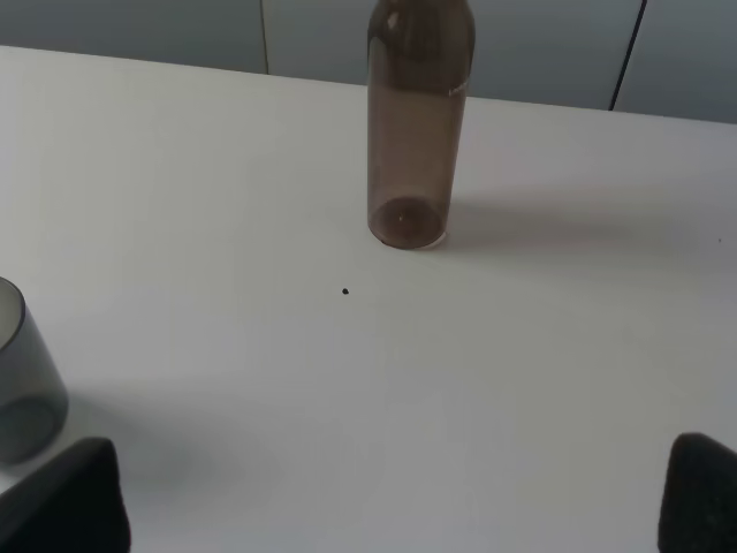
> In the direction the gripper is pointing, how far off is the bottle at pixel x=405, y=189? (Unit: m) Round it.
Approx. 0.40 m.
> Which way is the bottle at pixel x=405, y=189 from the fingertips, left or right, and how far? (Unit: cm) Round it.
That's 4 cm to the right.
